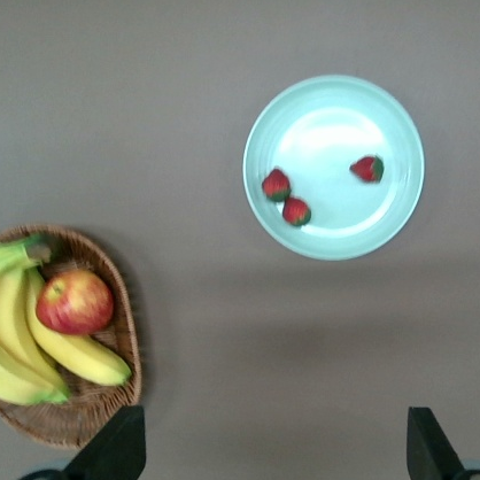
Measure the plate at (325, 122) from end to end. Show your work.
Actual span ~ 19.9 cm
Edge pixels: (333, 76), (333, 260)
Apparent span = 260 - 76 = 184 px
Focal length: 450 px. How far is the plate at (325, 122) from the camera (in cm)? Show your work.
Distance from the camera = focal length * actual span / apparent span = 450 * 19.9 / 184 = 48.7 cm
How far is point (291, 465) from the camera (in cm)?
57.1
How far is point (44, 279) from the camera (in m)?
0.534
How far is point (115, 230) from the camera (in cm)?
53.8
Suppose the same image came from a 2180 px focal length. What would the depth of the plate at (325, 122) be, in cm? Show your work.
Distance from the camera = focal length * actual span / apparent span = 2180 * 19.9 / 184 = 235.8 cm
